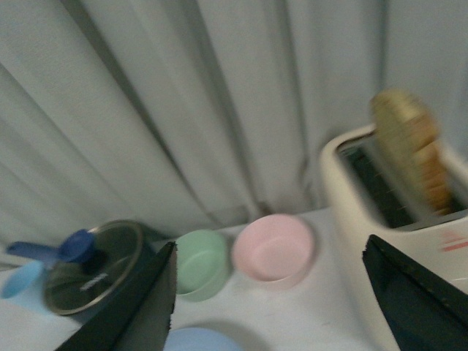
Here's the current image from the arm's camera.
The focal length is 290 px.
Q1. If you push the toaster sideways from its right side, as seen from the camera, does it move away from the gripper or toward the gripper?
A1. toward the gripper

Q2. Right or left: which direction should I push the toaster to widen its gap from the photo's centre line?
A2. right

